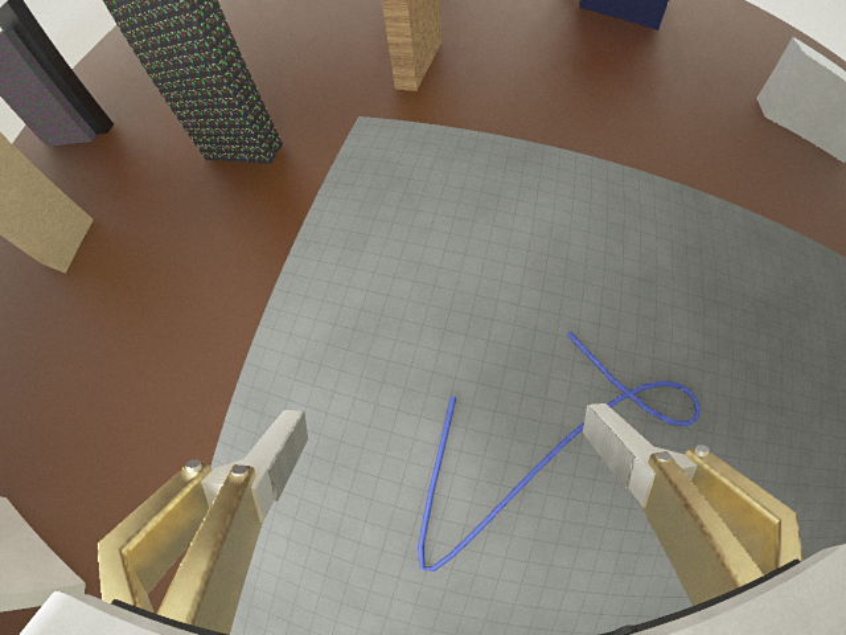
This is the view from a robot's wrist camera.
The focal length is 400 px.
To point my fingers straight at the spot at pixel (488,246), up or down in my image?
To line up on the spot at pixel (488,246), the camera view shows the gripper should go up.
How should the TCP move, along its own three axes, to reach the spot at pixel (481,316)?
The hand-frame displacement from the fingertips to the spot at pixel (481,316) is 3.2cm right, 1.1cm up and 13.4cm forward.
how much do we translate the arm in the plane normal to the approach direction to target the spot at pixel (262,618)
The sideways and vertical offset from the gripper's axis to the spot at pixel (262,618) is 11.7cm left and 17.3cm down.
Estimate the distance from the camera to the spot at pixel (262,618).
From the lens, the spot at pixel (262,618) is about 20.0cm away.
How far in front of the end effector tip, along its axis, is the spot at pixel (488,246)?
Measured along the approach axis, the fingertips are short of the spot at pixel (488,246) by 16.4cm.
Is the gripper to the left of the spot at pixel (488,246) in the image?
Yes.
